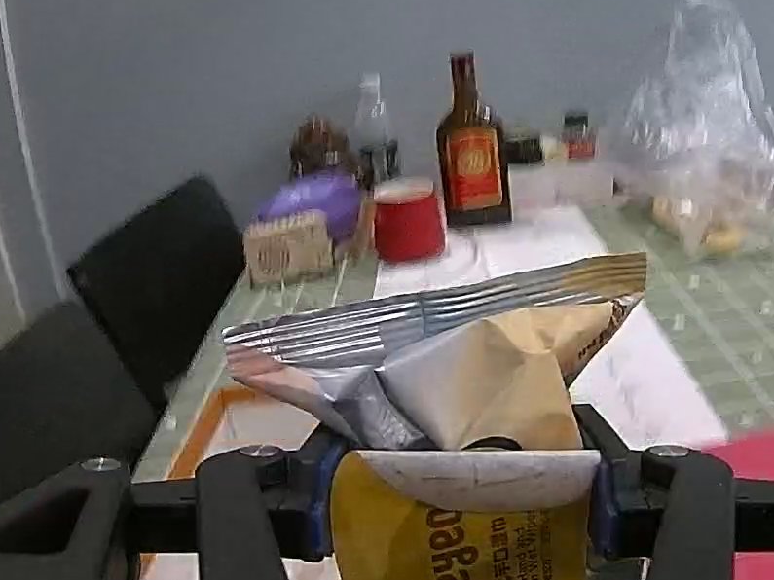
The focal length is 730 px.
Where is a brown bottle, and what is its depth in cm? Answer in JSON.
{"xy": [470, 154], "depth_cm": 102.0}
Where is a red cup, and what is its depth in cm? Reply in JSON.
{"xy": [410, 222], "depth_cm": 92.6}
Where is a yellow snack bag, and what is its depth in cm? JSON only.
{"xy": [468, 533], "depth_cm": 10.9}
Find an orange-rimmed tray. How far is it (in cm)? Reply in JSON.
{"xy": [220, 412], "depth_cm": 42.5}
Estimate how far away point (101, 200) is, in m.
1.189
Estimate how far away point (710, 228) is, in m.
0.858
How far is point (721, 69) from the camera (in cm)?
105.2
